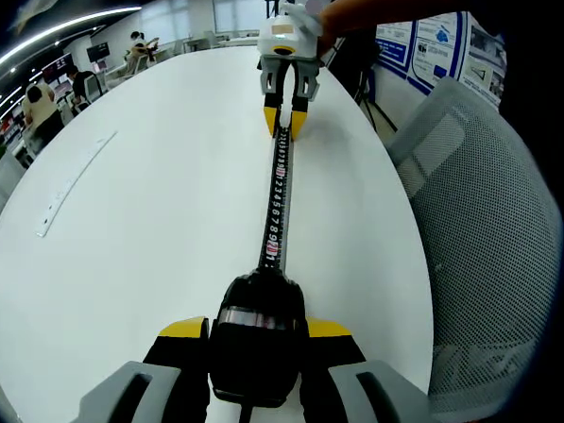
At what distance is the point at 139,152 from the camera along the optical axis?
27.8 cm

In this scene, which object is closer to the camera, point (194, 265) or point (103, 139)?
point (194, 265)

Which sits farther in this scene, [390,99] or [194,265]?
[390,99]

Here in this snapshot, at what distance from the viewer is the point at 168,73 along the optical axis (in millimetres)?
673

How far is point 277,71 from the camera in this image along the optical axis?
0.815 feet

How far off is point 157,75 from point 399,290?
3.914 feet

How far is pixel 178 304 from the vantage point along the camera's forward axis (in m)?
0.148

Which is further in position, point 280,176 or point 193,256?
point 280,176

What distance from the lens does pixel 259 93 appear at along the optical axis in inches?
16.82

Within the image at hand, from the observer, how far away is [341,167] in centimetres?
27.2

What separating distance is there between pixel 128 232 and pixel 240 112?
0.296 metres

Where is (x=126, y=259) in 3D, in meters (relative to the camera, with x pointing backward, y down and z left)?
(-0.166, 0.051, 0.169)

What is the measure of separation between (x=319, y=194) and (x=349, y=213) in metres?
0.042

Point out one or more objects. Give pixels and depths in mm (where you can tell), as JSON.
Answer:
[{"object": "grey mesh chair", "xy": [473, 218]}, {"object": "black case", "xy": [259, 313], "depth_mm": 78}]

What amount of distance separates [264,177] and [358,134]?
215 millimetres

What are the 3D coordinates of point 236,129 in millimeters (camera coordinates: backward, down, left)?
(-315, -140, 75)

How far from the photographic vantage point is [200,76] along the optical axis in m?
0.568

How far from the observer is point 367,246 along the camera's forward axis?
0.654 ft
